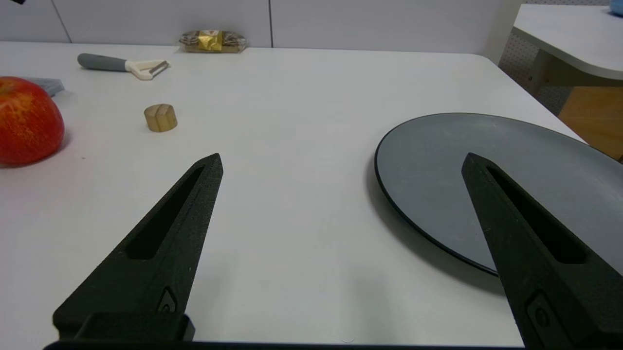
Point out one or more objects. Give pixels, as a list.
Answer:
- flat grey case (46, 84)

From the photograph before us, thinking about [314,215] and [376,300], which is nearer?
[376,300]

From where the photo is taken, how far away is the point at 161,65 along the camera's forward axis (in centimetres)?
51.2

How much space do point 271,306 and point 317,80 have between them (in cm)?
36.8

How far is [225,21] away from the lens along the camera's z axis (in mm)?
588

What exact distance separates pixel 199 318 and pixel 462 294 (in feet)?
0.552

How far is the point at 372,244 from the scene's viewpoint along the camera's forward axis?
23.8cm

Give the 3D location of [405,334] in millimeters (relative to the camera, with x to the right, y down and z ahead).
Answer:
(54, 93, 185)

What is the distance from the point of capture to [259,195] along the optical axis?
0.915ft

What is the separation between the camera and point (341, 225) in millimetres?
252

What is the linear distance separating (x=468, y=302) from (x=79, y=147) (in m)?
0.391

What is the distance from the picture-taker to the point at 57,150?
328mm

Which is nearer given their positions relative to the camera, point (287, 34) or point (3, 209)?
point (3, 209)

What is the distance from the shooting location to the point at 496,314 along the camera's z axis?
0.195 metres

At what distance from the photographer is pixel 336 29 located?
1.915 feet

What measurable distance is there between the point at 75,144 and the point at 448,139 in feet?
1.325

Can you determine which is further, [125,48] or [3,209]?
[125,48]

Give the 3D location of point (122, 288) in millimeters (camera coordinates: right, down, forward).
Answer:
(-39, 23, 64)
